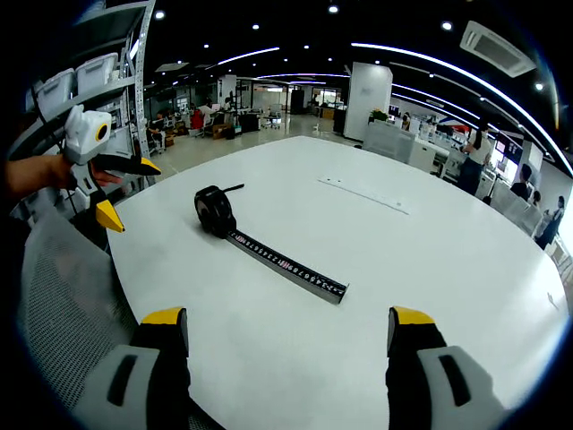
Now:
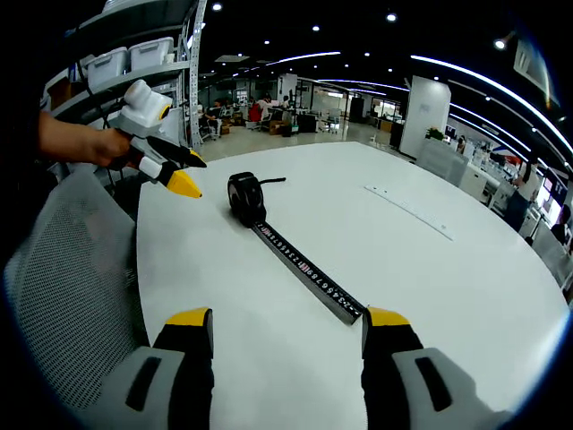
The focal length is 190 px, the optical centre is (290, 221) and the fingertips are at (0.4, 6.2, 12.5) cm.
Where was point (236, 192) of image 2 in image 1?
[206, 207]
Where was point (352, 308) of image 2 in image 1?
[336, 289]
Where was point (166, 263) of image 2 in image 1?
[146, 284]
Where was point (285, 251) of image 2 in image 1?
[263, 253]
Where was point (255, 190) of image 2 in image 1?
[223, 202]
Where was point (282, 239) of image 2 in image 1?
[257, 243]
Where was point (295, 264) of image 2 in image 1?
[276, 263]
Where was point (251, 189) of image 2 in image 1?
[219, 202]
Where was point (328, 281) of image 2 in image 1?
[308, 272]
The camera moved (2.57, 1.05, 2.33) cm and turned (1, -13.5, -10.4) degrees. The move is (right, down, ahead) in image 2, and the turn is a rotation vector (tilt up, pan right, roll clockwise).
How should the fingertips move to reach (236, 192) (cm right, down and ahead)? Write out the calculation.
Same point in image 1: (206, 207)
Lens distortion: too large to triangulate
Depth ≈ 31.7 cm
Right of the camera ≈ -9.2 cm
Down from the camera ≈ -5.0 cm
From the fingertips = (right, down, depth) - fingertips = (-9.2, -5.0, 31.7) - (0.4, 6.2, 12.5) = (-9.6, -11.2, 19.2) cm
Between the fingers? no
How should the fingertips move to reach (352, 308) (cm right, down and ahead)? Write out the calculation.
Same point in image 1: (336, 289)
Lens distortion: too large to triangulate
Depth ≈ 20.1 cm
Right of the camera ≈ 7.5 cm
Down from the camera ≈ 10.5 cm
From the fingertips = (right, down, depth) - fingertips = (7.5, 10.5, 20.1) - (0.4, 6.2, 12.5) = (7.1, 4.3, 7.6) cm
Between the fingers? no
